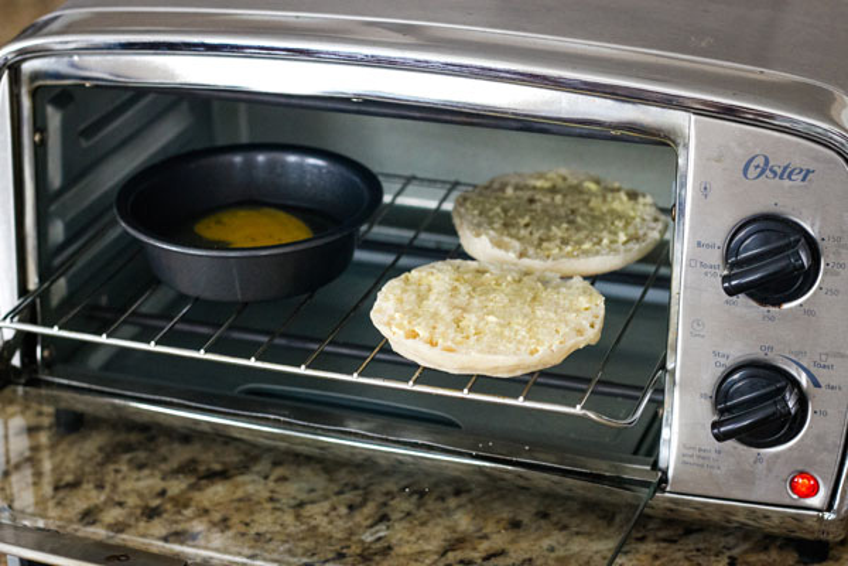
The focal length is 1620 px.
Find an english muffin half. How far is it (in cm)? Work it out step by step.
Position in the image: (486, 317)
Endpoints: (371, 314), (602, 320)
Apparent span = √((602 − 371)² + (320 − 314)²) = 231 px
True span ≈ 9.0 cm
Distance from the camera = focal length × true span / apparent span = 1620 × 9.0 / 231 = 63.1 cm
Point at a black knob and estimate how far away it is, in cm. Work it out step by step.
Position in the image: (770, 261)
Endpoints: (725, 265), (820, 256)
Apparent span = √((820 − 725)² + (265 − 256)²) = 95 px
True span ≈ 3.3 cm
Distance from the camera = focal length × true span / apparent span = 1620 × 3.3 / 95 = 56.3 cm
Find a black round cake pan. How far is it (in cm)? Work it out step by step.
Position in the image: (236, 187)
Endpoints: (123, 224), (375, 210)
Apparent span = √((375 − 123)² + (224 − 210)²) = 252 px
True span ≈ 10.8 cm
Distance from the camera = focal length × true span / apparent span = 1620 × 10.8 / 252 = 69.4 cm
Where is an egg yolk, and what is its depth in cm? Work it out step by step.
Position in the image: (252, 227)
Endpoints: (194, 225), (311, 231)
Apparent span = √((311 − 194)² + (231 − 225)²) = 117 px
True span ≈ 5.1 cm
Distance from the camera = focal length × true span / apparent span = 1620 × 5.1 / 117 = 70.6 cm
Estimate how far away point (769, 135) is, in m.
0.560
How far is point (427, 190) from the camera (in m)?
0.785
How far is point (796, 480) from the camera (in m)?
0.598
